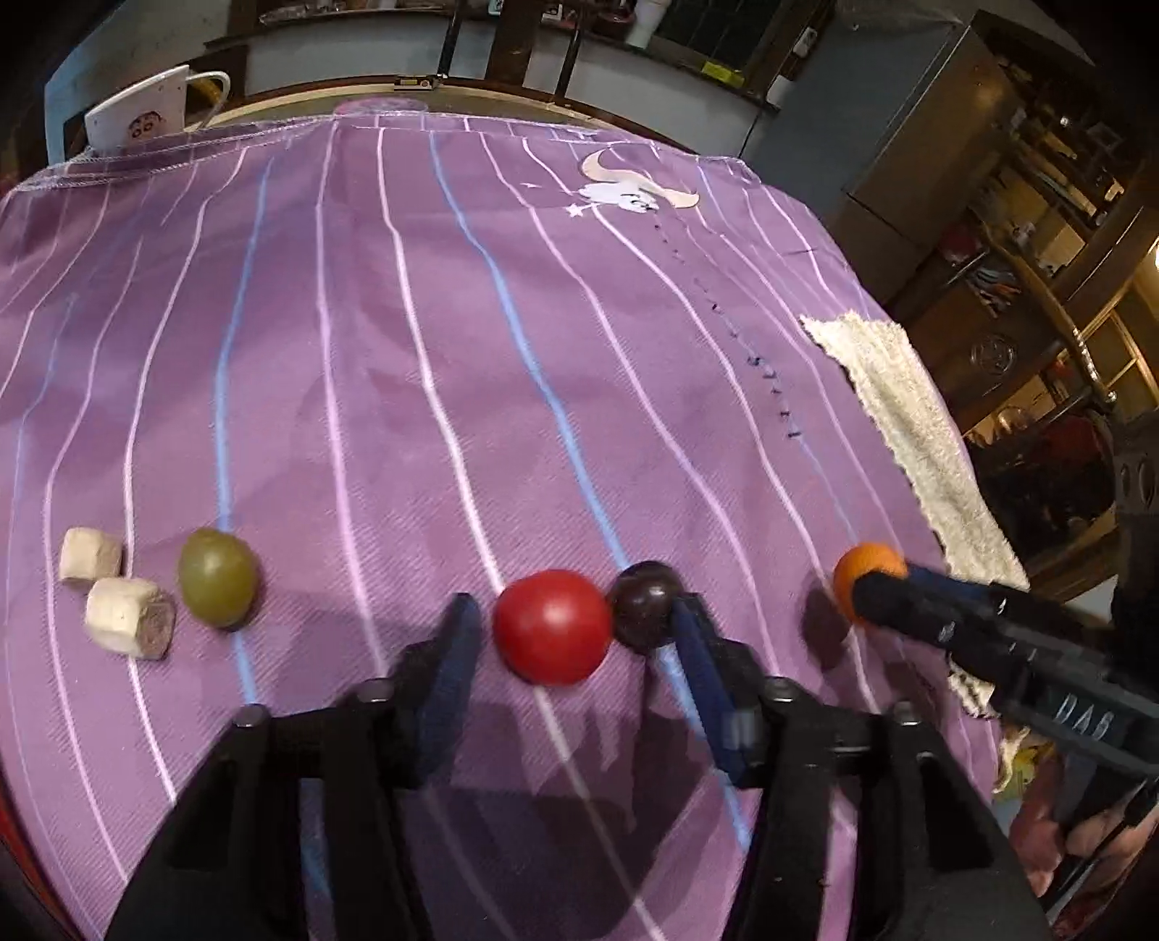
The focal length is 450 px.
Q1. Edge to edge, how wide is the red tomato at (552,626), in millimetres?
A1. About 31 mm, judging by the image.

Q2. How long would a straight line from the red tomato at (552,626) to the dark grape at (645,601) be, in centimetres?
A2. Around 3.1 cm, point to point.

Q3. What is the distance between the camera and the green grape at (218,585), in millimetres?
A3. I'd estimate 86 mm.

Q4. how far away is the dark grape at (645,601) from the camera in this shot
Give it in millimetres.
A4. 122 mm, roughly.

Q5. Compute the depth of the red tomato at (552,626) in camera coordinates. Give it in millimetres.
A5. Roughly 105 mm from the viewpoint.

